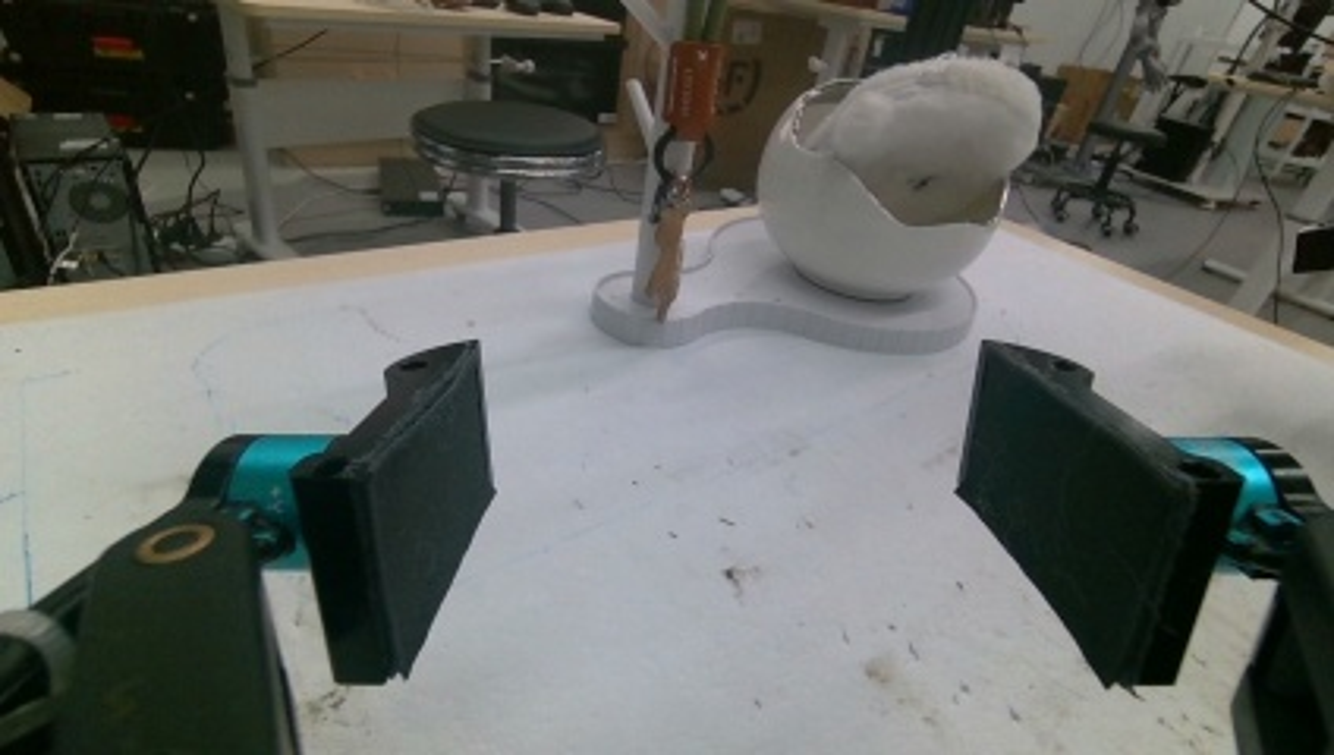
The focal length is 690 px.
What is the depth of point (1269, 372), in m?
0.428
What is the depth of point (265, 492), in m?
0.075
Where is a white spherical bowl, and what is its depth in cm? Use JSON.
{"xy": [882, 202], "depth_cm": 36.1}
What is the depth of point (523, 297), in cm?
35.6
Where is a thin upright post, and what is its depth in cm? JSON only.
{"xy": [646, 246], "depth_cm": 33.0}
